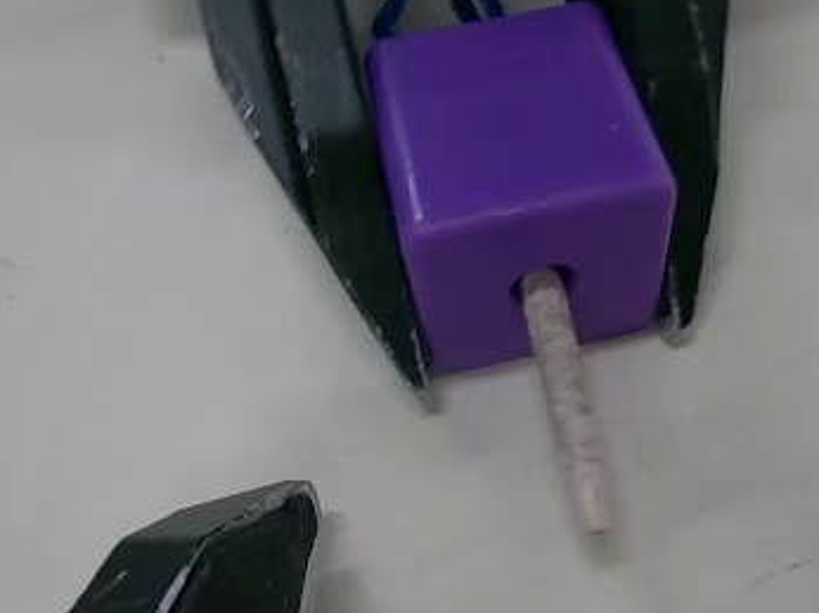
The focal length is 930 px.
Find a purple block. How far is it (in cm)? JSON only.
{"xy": [524, 157], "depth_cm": 10.2}
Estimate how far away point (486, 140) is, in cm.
10.3
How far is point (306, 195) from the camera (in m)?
0.107
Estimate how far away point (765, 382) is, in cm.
11.8
